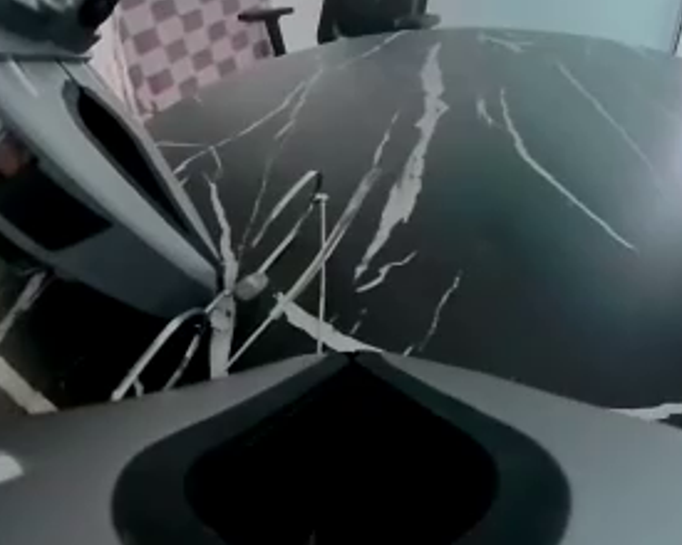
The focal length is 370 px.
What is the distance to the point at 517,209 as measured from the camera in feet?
0.555

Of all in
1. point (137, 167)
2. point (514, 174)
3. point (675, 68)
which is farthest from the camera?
point (675, 68)

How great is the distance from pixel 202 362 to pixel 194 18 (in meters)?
1.107

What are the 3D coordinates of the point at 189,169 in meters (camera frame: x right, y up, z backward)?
(-0.094, 0.060, -0.217)

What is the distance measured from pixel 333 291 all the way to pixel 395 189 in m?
0.071

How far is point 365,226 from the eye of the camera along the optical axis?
172 millimetres

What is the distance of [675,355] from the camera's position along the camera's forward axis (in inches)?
4.24

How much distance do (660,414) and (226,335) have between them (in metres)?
0.148

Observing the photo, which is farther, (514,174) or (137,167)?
(514,174)

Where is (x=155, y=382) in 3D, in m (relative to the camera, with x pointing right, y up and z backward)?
(-0.064, -0.040, -0.128)

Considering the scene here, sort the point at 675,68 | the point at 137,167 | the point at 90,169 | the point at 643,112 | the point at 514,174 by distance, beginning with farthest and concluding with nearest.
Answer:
the point at 675,68 > the point at 643,112 > the point at 514,174 > the point at 137,167 > the point at 90,169

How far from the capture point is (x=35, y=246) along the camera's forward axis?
92 millimetres

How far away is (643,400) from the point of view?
10.2 centimetres

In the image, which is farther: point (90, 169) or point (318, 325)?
point (318, 325)

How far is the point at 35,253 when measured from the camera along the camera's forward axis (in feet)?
0.305

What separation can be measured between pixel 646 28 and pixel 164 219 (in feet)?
4.997

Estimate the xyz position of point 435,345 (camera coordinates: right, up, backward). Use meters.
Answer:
(0.032, -0.026, -0.128)

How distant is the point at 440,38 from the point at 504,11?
987 millimetres

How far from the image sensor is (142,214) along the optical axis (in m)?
0.106

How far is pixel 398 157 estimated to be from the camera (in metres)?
0.210

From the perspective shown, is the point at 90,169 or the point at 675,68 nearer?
the point at 90,169

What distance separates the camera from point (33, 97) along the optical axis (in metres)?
0.075

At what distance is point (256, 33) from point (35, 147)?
126.4 cm
